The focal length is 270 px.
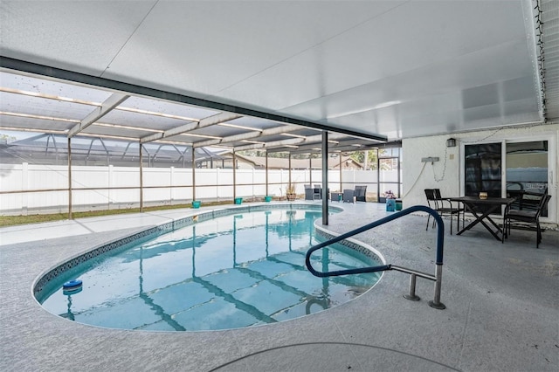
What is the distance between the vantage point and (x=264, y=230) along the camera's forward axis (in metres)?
8.05

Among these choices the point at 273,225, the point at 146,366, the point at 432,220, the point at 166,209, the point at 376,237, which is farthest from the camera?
the point at 166,209

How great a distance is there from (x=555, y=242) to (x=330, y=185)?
12754 mm

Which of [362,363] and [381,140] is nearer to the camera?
[362,363]

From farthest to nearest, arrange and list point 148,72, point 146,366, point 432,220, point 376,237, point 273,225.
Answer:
point 273,225, point 432,220, point 376,237, point 148,72, point 146,366

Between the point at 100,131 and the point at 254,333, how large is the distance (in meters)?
8.26

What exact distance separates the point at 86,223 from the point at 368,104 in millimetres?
7876

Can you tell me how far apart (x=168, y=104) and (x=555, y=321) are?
589 centimetres

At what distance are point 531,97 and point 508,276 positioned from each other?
113 inches

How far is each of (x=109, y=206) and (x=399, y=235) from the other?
10.9 metres

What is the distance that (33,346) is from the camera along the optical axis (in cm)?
201

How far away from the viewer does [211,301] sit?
3605 millimetres

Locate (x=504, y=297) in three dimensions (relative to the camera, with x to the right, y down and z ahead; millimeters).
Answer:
(2255, 1117, 2719)

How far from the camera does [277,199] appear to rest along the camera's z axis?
1535 centimetres

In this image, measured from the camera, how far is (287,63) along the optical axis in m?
2.90

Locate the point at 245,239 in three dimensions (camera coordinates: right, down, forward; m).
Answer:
(-0.87, 1.39, 7.02)

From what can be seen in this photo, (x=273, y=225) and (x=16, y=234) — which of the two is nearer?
(x=16, y=234)

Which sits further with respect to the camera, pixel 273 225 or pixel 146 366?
pixel 273 225

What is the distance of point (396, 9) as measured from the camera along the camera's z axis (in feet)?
6.53

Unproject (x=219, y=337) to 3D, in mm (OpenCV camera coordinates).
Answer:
(-461, 1167, 2088)

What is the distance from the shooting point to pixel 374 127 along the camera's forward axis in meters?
6.85

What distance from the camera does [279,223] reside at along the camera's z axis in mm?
9266

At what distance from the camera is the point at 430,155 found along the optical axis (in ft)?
26.3
